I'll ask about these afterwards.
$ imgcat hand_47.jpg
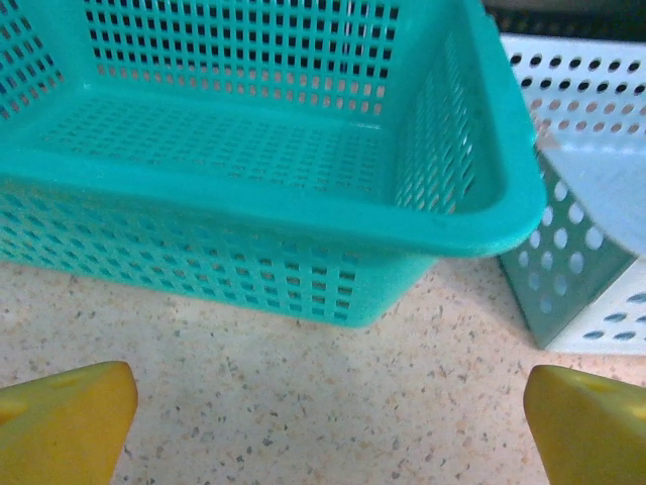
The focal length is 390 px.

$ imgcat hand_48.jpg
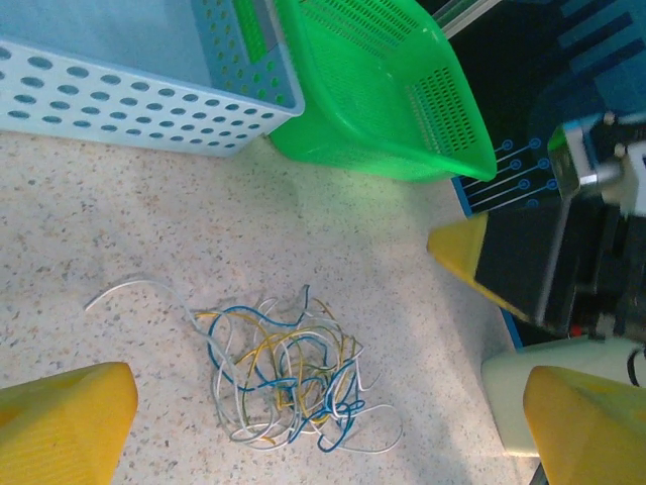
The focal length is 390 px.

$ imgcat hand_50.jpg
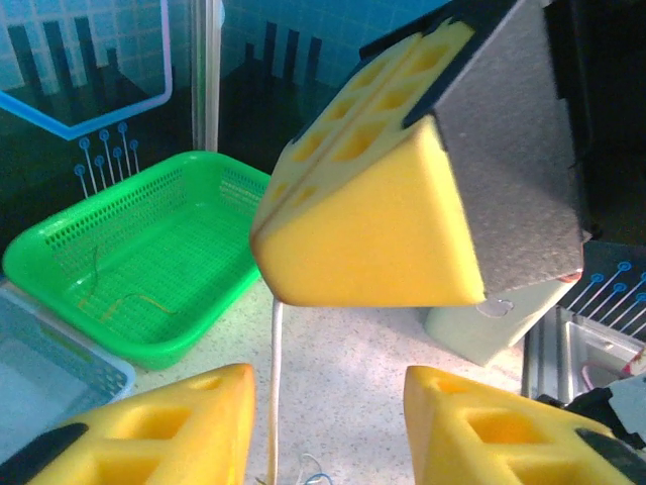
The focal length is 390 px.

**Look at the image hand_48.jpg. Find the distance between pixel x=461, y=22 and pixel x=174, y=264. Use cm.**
68.4

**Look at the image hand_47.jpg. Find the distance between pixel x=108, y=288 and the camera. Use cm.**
20.9

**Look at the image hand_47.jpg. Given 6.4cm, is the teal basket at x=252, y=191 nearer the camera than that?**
Nope.

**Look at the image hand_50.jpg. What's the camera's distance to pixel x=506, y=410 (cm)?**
6.9

